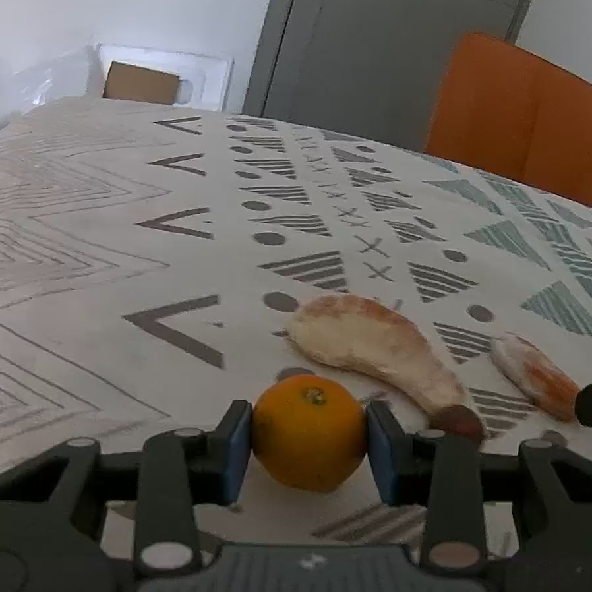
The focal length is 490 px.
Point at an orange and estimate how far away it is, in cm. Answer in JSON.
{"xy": [310, 431], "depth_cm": 13.5}
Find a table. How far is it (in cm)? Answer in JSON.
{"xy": [20, 265], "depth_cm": 20.7}
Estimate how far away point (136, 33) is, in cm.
136.7
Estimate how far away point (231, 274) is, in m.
0.245
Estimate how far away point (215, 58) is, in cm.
145.7
